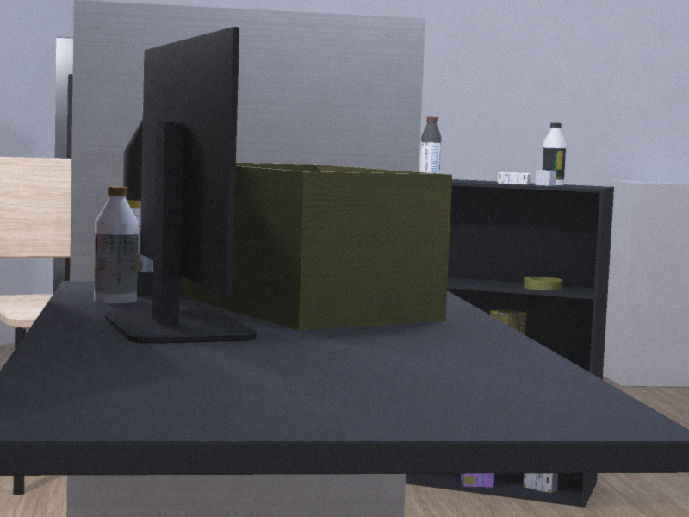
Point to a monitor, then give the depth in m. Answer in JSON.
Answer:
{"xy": [188, 188], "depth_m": 1.589}

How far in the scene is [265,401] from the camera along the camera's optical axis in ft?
4.031

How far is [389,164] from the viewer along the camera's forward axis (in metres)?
2.511

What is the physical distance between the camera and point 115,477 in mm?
2497

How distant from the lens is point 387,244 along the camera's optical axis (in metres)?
1.753

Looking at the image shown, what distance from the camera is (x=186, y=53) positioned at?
5.240 ft

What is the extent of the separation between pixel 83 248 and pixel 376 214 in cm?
90.7

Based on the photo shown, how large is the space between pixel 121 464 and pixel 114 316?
0.649 metres

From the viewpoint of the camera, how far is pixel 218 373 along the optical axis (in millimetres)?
1364

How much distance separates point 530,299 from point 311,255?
1835mm

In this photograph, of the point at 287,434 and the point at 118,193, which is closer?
the point at 287,434

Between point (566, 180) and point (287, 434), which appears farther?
point (566, 180)

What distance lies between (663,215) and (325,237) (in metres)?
3.302

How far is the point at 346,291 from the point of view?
1721mm

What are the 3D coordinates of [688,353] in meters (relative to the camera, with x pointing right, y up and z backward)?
(1.365, -0.377, -4.811)

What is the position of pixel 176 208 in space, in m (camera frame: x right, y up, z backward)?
(-0.224, 0.067, -1.613)

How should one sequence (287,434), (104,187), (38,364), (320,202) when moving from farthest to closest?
(104,187) → (320,202) → (38,364) → (287,434)

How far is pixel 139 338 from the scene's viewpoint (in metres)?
1.536
